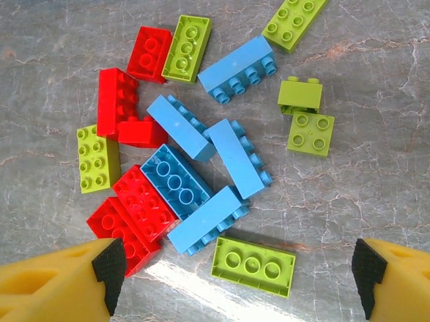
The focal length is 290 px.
What's the fingertip-to-target distance if the target is the long yellow-green three-by-two brick at column 252, row 265? Answer: 14.9 cm from the fingertips.
